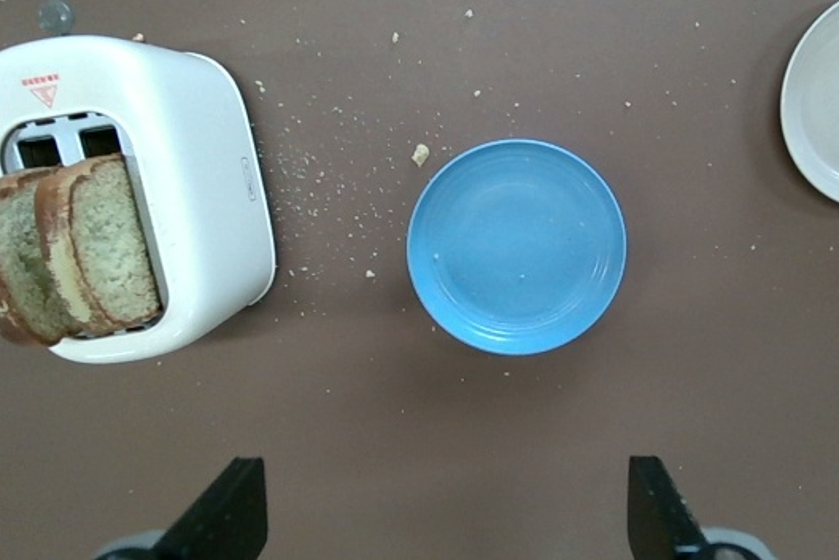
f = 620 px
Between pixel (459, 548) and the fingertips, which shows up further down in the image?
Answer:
Pixel (459, 548)
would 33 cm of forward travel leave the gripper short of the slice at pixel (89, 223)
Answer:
No
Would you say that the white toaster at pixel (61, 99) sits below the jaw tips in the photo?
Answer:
No
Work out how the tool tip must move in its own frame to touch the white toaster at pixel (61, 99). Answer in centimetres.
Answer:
left 26.6, up 13.1 and forward 24.2
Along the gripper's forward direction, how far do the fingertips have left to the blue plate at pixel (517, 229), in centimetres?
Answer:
41.3
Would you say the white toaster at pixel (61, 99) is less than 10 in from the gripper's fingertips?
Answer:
No
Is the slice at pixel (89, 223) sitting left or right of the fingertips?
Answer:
left
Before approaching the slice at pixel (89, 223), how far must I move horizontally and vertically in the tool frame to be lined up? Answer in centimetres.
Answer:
left 22.7 and up 5.3
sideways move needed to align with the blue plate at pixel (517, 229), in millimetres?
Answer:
right 36
